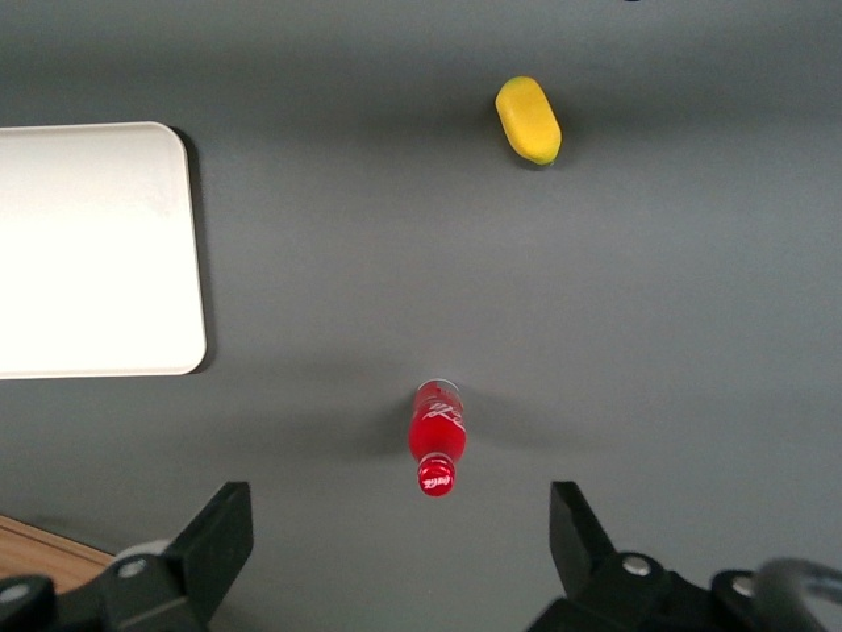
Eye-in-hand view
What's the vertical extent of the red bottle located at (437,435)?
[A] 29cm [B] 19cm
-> B
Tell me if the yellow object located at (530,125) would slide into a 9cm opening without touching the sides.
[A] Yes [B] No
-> A
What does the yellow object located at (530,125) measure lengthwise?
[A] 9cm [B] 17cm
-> A
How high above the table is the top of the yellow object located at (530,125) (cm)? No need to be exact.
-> 5cm
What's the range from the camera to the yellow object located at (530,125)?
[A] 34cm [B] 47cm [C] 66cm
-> B
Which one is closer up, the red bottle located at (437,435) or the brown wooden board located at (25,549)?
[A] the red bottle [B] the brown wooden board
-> A
